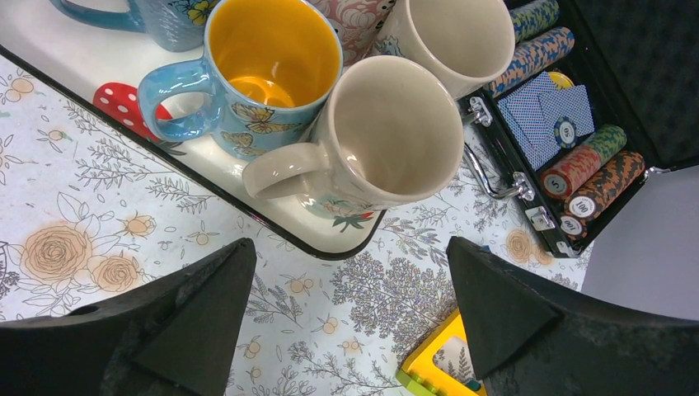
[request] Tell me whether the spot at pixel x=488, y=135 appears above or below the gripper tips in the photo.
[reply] above
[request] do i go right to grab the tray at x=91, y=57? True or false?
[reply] false
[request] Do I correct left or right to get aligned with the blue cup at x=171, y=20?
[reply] left
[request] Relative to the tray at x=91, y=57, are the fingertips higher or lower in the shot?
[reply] lower
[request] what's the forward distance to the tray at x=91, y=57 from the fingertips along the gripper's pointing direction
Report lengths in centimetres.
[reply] roughly 18.8 centimetres
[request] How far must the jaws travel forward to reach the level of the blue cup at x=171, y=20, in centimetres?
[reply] roughly 18.6 centimetres
